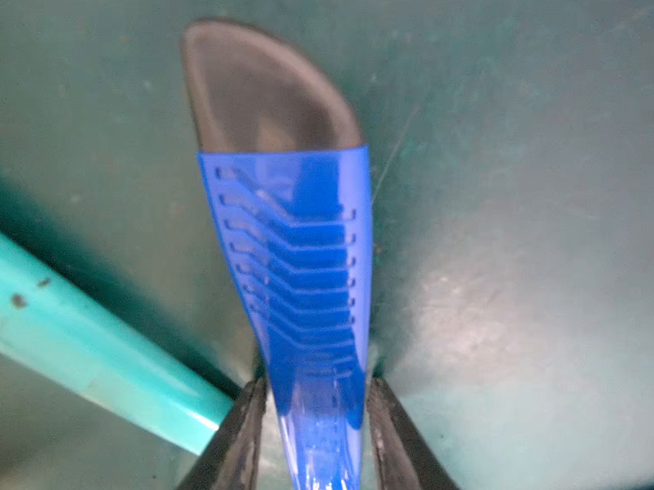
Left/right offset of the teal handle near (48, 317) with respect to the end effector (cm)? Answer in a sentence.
The left/right displacement of the teal handle near (48, 317) relative to the tool tip is 7.1 cm left.
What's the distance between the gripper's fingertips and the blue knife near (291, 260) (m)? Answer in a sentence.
The straight-line distance between the gripper tips and the blue knife near (291, 260) is 0.056 m.
